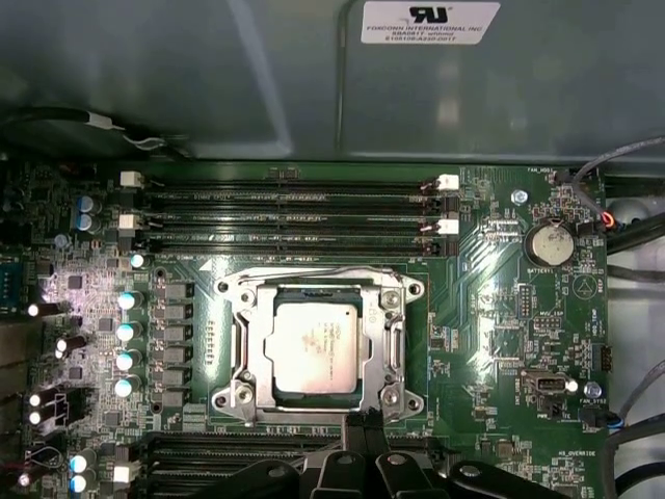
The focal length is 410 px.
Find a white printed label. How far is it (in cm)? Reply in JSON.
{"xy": [431, 22], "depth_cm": 9.6}
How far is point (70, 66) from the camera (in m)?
0.125
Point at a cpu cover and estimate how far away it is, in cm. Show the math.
Position in the image: (391, 331)
Opposite edges: (231, 345), (405, 347)
Size in the image = √((405 - 231)² + (347 - 345)²) = 174 px
Real size ≈ 8.3 cm
Depth = focal length · real size / size in the image = 410 · 8.3 / 174 = 19.6 cm
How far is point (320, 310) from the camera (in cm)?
19.5
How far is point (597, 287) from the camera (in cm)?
20.3
